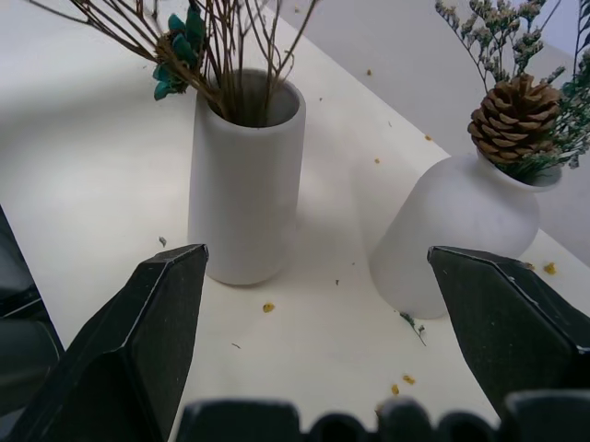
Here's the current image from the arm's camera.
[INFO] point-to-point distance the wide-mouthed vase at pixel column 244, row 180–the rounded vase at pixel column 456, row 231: 12.9cm
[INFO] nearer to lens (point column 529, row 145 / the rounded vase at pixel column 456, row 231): point column 529, row 145
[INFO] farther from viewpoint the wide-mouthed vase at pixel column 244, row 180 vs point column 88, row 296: point column 88, row 296
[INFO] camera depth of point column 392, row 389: 26.1cm
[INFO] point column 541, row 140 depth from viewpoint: 17.1cm
